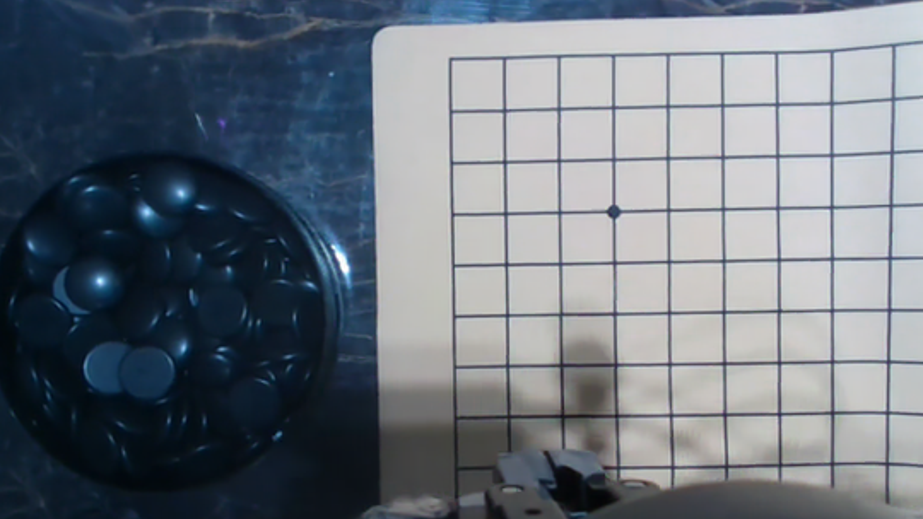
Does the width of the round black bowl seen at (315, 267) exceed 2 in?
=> Yes.
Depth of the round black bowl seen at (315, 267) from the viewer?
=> Depth: 29.7 cm.
